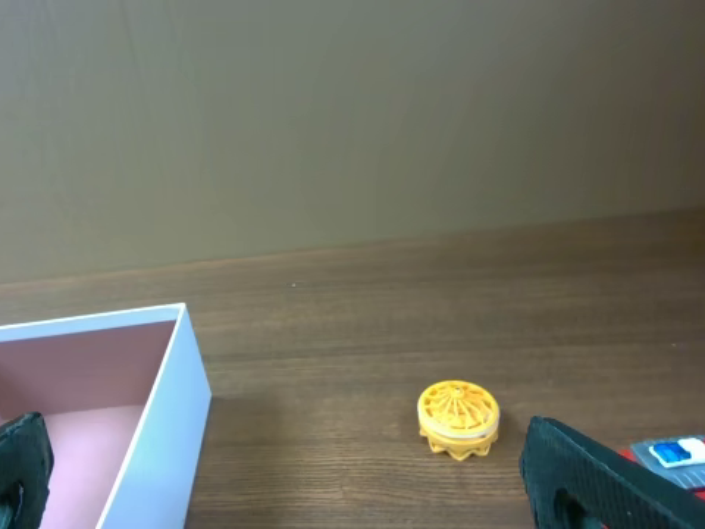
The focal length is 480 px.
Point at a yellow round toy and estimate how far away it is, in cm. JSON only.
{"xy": [458, 419], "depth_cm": 30.4}
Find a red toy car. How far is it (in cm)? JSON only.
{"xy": [688, 456], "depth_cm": 20.8}
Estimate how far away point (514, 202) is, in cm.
59.7
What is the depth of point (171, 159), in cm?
60.1
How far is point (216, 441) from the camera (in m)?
0.350
